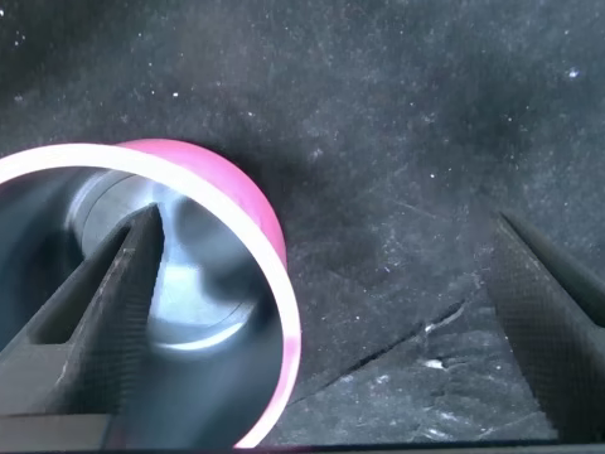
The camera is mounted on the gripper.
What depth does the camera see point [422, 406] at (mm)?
I'd say 163 mm.
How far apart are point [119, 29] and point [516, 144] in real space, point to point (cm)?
Somewhere around 12.9 cm.
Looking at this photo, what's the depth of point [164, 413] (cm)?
The depth is 12.1 cm.
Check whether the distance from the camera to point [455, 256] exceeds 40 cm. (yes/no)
No
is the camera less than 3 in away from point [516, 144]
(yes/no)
No
